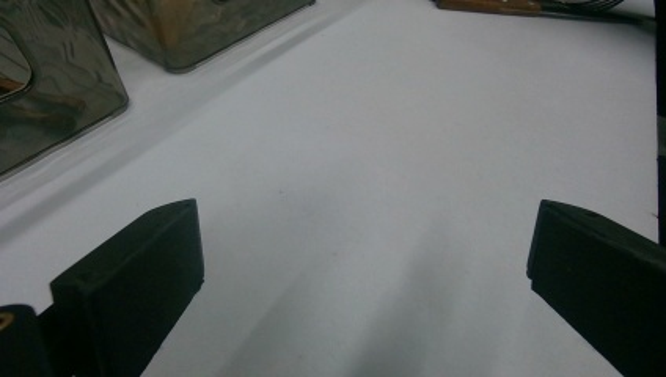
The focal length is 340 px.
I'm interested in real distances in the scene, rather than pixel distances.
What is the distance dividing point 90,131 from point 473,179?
7.79 inches

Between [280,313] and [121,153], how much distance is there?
0.111 meters

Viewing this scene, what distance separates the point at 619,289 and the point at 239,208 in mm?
131

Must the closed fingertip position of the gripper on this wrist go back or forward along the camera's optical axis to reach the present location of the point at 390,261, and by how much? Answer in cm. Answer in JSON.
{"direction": "forward", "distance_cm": 3.2}

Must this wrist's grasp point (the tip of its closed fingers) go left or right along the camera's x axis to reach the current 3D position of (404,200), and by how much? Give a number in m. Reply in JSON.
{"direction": "right", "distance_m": 0.025}

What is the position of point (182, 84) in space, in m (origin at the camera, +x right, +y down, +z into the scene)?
(-0.089, -0.062, 0.200)

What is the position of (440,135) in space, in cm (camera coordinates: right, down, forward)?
(6.3, -3.1, 19.9)

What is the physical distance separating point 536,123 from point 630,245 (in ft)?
0.584

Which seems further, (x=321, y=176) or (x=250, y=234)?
(x=321, y=176)

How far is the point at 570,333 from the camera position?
0.134 meters

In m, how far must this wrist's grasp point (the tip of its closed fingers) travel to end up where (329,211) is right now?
0.045

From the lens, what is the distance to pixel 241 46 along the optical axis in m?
0.231

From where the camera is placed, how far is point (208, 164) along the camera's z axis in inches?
6.54

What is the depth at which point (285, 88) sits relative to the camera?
209 millimetres

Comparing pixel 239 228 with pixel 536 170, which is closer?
pixel 239 228

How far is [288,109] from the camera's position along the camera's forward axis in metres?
0.198

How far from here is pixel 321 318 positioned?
0.418 feet

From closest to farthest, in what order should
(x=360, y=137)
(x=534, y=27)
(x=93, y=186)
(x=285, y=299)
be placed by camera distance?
(x=285, y=299) → (x=93, y=186) → (x=360, y=137) → (x=534, y=27)

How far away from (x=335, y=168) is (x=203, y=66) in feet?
0.370

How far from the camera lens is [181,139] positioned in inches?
6.85

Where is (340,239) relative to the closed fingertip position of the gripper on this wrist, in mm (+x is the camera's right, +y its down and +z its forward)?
(-7, 15, 35)

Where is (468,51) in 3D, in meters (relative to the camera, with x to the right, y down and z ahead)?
(0.106, -0.107, 0.264)

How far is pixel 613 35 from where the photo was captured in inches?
12.21

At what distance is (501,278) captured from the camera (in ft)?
0.479

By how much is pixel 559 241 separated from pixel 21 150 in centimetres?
20.2

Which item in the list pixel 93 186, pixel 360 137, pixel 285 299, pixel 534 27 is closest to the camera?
pixel 285 299

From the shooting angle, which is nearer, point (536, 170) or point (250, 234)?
point (250, 234)
